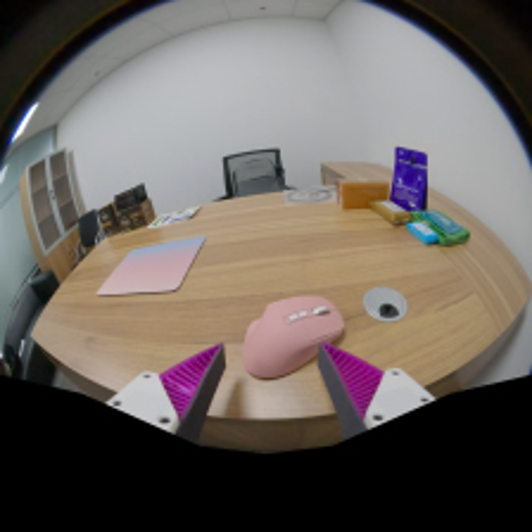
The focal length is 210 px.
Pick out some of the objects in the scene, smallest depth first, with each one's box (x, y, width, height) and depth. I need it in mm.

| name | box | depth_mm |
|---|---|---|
| pink computer mouse | [242, 297, 102, 81] | 197 |
| blue small packet | [406, 221, 33, 24] | 363 |
| pink mouse pad | [97, 238, 107, 56] | 414 |
| yellow brown packet | [370, 200, 43, 26] | 436 |
| purple pouch bag | [390, 147, 38, 64] | 436 |
| orange box | [337, 180, 53, 29] | 511 |
| black mesh office chair | [218, 150, 72, 50] | 1277 |

